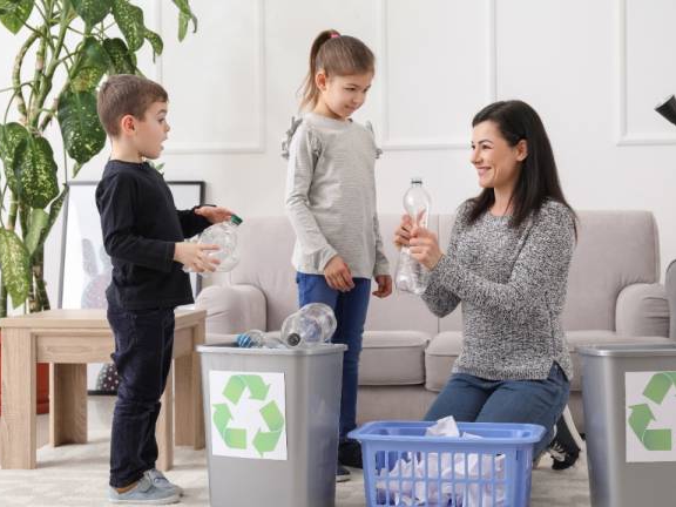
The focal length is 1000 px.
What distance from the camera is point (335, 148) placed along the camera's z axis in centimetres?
279

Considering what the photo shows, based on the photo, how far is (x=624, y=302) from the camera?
11.8ft

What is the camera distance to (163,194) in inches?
104

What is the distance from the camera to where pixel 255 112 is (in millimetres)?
4570

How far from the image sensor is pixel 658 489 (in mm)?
2099

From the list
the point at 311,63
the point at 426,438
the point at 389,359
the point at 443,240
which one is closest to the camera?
the point at 426,438

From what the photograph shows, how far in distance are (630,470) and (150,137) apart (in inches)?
56.6

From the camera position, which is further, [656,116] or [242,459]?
[656,116]

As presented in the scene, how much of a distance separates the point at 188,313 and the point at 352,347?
629 millimetres

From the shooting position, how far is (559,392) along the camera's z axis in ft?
7.90

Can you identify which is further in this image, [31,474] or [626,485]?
[31,474]

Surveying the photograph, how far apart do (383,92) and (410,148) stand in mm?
277

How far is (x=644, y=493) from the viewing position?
2096 millimetres

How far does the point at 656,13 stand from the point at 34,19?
2.85 m

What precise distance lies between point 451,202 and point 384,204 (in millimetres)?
296

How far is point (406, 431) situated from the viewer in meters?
2.19

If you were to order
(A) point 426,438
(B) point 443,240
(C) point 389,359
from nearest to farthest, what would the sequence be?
(A) point 426,438, (C) point 389,359, (B) point 443,240

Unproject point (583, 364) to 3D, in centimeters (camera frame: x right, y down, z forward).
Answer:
(54, 24, 221)

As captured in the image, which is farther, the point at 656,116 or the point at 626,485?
the point at 656,116

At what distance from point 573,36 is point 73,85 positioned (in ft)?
6.91

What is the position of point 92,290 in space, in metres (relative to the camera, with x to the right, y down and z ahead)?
(-1.13, 0.17, 4.62)

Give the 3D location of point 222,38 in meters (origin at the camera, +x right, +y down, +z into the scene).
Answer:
(-0.53, -0.98, 4.58)

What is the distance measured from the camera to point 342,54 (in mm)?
2709
